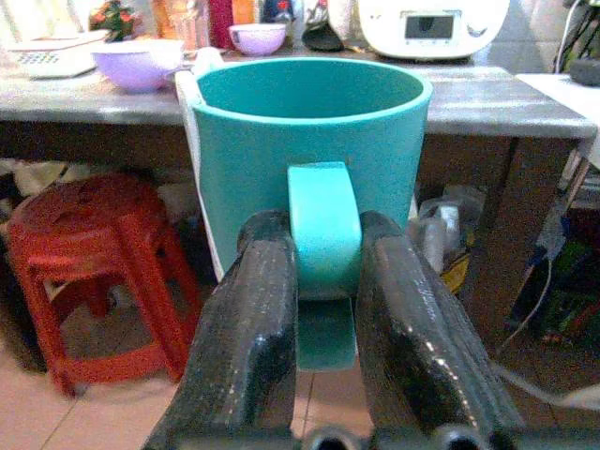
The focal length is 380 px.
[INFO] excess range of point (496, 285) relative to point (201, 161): 18 in
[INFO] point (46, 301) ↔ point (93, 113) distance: 21 in
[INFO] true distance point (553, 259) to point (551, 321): 7 in
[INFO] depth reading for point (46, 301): 33 in
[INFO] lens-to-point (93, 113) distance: 21 in
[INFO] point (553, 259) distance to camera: 35 in
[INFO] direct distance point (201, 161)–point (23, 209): 37 in
